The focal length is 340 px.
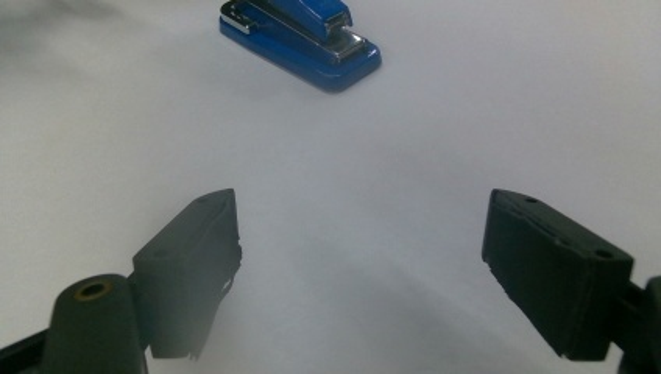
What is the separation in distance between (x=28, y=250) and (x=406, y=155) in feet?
0.613

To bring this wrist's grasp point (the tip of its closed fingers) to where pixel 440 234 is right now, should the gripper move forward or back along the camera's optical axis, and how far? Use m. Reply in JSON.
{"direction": "forward", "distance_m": 0.037}

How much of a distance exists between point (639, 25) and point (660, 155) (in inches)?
5.20

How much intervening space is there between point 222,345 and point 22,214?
0.130m

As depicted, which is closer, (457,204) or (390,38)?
(457,204)

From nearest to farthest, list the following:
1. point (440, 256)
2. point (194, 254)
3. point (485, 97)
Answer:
point (194, 254), point (440, 256), point (485, 97)

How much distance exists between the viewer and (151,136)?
0.651 feet

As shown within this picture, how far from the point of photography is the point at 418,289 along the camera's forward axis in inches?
5.33

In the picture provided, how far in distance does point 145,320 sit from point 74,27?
0.331 meters

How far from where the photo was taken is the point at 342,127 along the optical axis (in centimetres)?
19.4

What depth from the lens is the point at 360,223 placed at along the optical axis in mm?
155

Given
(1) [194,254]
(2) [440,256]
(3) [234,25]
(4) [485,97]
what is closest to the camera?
(1) [194,254]

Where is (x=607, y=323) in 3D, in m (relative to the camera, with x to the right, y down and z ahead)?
(0.055, 0.027, 0.066)

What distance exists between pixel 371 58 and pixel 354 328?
0.540ft

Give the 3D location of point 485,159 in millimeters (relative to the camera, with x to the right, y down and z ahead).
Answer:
(80, -14, 174)

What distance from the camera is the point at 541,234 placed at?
7.5cm

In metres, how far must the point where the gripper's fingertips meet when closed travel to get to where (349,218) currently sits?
0.045

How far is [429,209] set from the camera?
0.158 meters

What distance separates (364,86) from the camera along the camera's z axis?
8.49 inches

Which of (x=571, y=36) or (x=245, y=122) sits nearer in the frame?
(x=245, y=122)

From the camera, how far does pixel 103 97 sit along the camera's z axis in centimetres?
22.4

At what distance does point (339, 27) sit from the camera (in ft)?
0.676

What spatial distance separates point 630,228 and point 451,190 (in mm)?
76

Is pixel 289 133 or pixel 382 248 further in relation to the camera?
pixel 289 133

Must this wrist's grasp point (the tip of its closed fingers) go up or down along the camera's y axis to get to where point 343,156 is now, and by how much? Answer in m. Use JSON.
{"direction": "up", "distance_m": 0.022}

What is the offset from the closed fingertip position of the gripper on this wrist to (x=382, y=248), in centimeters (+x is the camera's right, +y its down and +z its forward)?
(1.4, 2.0, 3.5)

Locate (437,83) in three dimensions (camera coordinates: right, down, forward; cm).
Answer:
(6.8, -6.5, 21.4)
